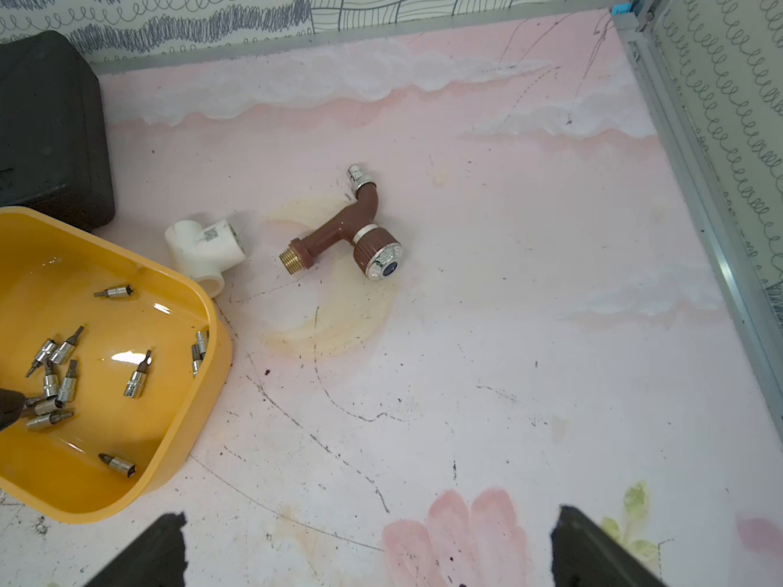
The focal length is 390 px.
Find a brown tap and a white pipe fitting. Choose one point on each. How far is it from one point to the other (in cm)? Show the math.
Brown tap: at (352, 226), depth: about 34.2 cm
White pipe fitting: at (208, 251), depth: about 32.9 cm
Offset across the image: about 12.2 cm
Depth offset = 34.2 - 32.9 = 1.3 cm
Total distance = sqrt(offset across the image^2 + depth offset^2) = sqrt(12.2^2 + 1.3^2) = 12.3 cm
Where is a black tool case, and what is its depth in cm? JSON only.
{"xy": [2, 134], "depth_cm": 34.1}
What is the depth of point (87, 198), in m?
0.343
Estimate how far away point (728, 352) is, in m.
0.316
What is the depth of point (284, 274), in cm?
35.7
